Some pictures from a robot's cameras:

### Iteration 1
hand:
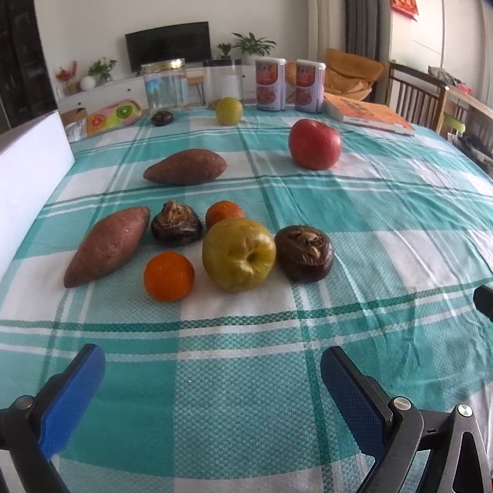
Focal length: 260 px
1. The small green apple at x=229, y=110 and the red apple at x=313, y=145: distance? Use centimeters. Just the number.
19.4

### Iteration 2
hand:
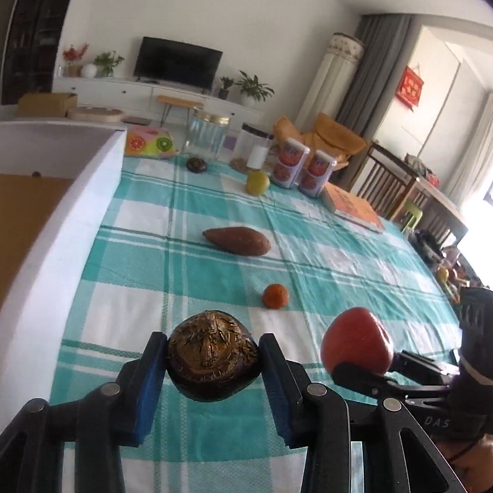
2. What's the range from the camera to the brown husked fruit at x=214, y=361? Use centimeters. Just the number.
9.8
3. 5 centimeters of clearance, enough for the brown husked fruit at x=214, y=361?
yes
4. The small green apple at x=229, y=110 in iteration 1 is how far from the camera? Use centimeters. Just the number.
37.5
